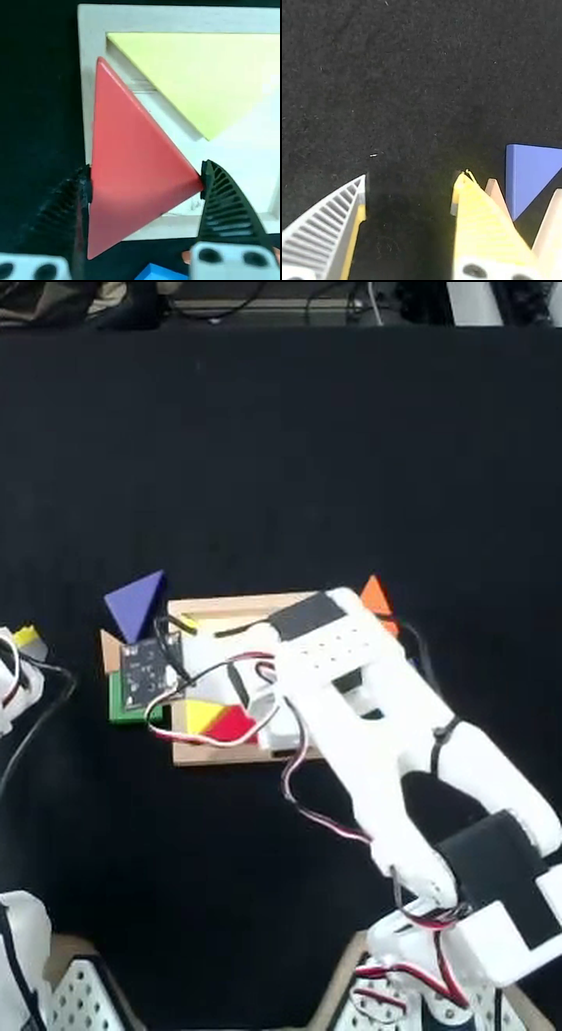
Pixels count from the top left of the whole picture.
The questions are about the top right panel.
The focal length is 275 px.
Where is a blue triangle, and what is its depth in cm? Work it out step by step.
Position in the image: (529, 170)
Opposite edges: (505, 152), (545, 186)
Span in the image = sqrt((545 - 505)^2 + (186 - 152)^2) = 52 px
Physical span ≈ 3.2 cm
Depth = focal length * physical span / span in the image = 275 * 3.2 / 52 = 16.9 cm
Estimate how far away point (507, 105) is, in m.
0.181
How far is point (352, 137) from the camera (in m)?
0.156
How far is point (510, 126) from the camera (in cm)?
17.9
